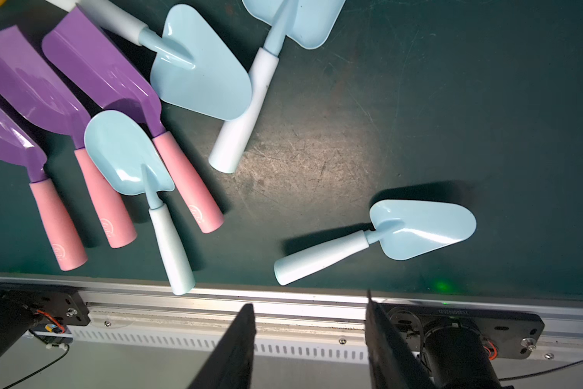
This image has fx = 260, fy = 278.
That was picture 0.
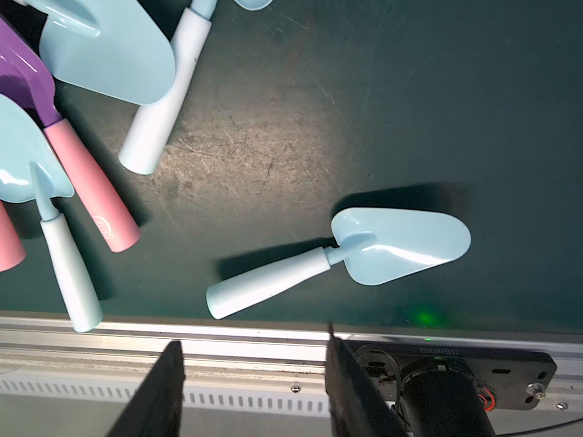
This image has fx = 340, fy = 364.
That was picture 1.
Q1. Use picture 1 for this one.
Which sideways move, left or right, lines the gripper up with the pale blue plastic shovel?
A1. right

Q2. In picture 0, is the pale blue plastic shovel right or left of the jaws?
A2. left

